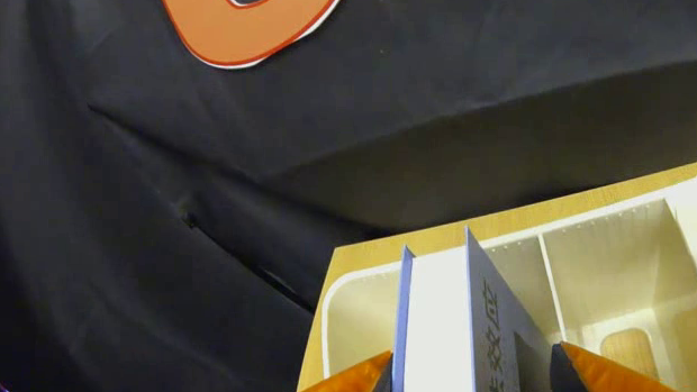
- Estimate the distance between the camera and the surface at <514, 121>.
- 34.7 centimeters.
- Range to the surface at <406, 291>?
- 14.4 centimeters.
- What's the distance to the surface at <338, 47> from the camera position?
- 37.7 centimeters.
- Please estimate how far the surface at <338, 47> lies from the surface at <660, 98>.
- 36.6 centimeters.
